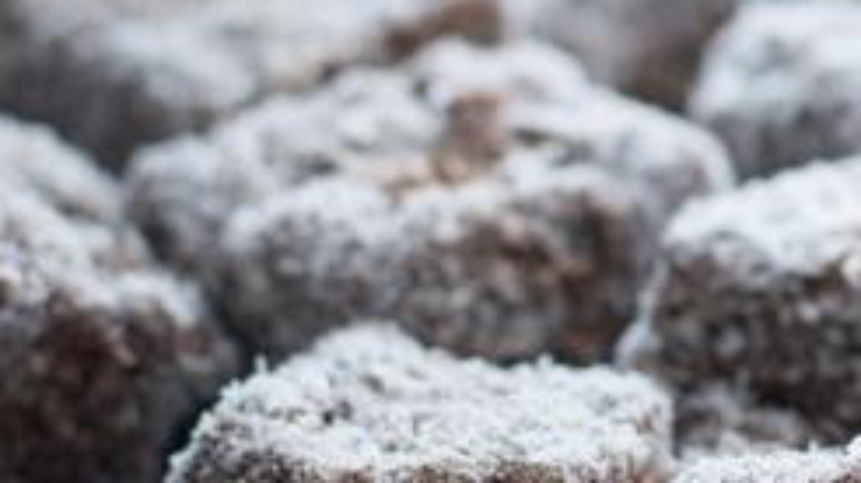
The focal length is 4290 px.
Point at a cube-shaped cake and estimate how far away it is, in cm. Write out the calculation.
Position in the image: (428, 204)
Edge pixels: (141, 218), (729, 176)
Size in the image = sqrt((729 - 141)^2 + (218 - 176)^2) = 589 px
Real size: about 5.2 cm
Depth = focal length * real size / size in the image = 4290 * 5.2 / 589 = 37.9 cm
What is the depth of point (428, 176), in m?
0.38
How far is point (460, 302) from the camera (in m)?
0.37
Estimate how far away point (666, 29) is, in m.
0.45
